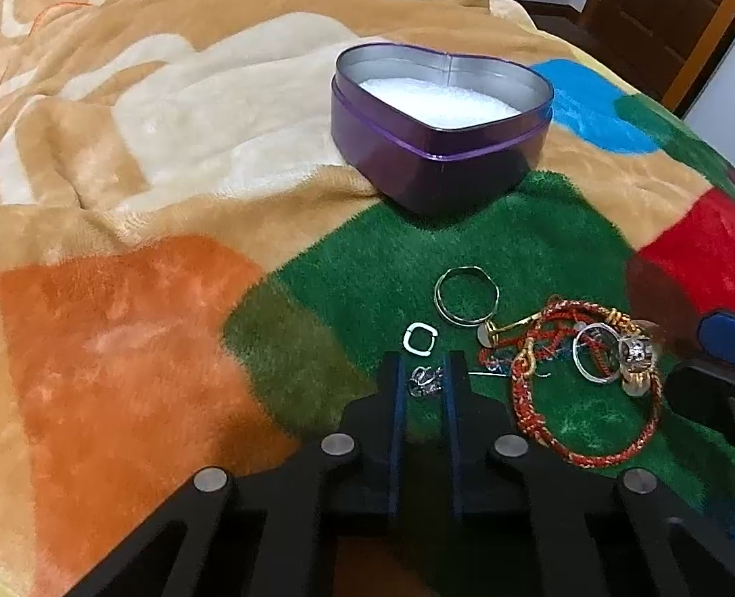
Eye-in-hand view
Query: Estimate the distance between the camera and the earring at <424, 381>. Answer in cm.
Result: 12.1 centimetres.
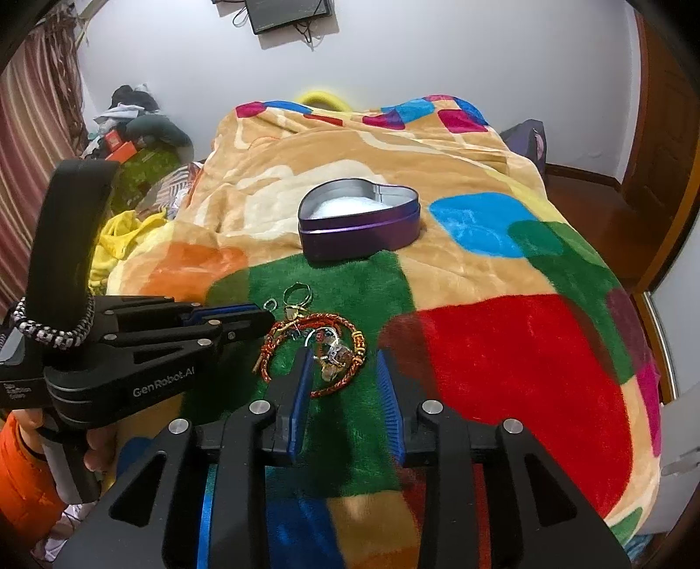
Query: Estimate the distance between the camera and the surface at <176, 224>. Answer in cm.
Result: 25.4 centimetres.
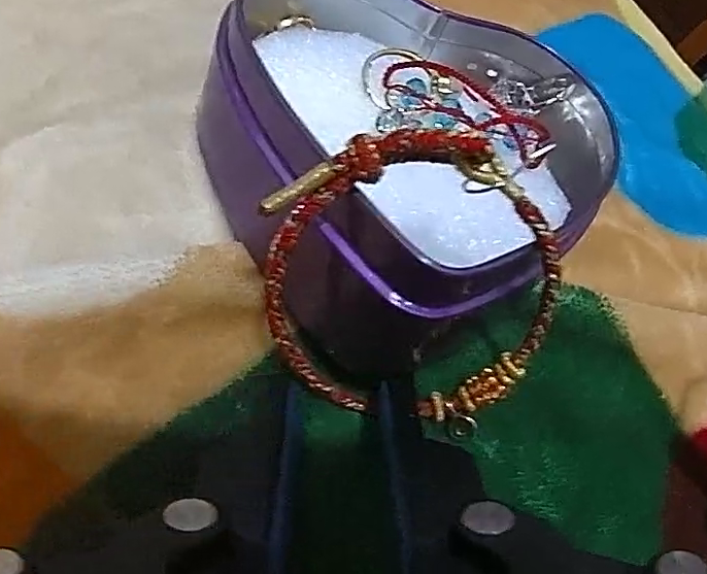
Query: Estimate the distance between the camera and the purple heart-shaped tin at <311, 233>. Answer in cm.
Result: 10.8 centimetres.
